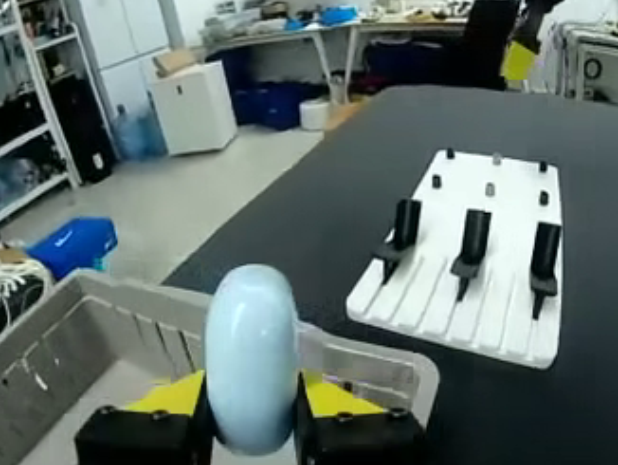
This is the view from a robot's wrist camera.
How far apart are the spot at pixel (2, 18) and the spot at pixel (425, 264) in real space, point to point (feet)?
10.9 feet
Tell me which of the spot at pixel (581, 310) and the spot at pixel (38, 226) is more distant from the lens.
the spot at pixel (38, 226)
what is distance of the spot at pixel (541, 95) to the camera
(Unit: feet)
2.2 feet
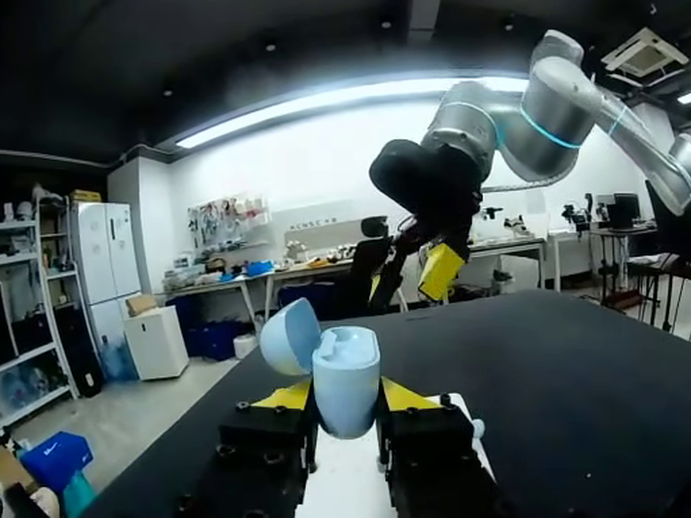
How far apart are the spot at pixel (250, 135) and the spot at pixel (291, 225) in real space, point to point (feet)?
4.3 feet
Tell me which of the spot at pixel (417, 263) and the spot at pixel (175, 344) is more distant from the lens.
the spot at pixel (417, 263)
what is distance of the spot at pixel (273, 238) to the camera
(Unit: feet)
10.4 feet
